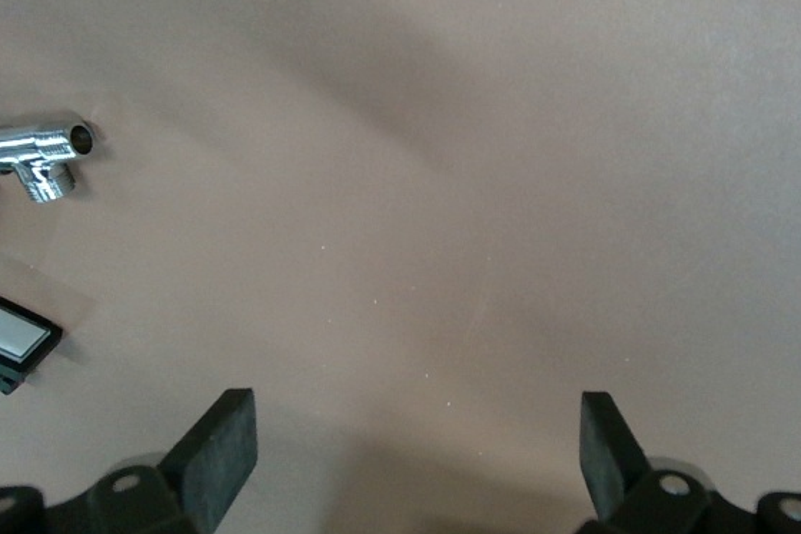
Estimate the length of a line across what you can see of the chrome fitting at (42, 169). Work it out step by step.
Actual span ~ 3.9 cm
Endpoints: (38, 125), (46, 200)
Apparent span = sqrt((46 - 38)**2 + (200 - 125)**2) = 75 px
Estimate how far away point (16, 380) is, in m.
0.320
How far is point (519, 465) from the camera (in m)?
0.364
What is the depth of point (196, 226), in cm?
29.7
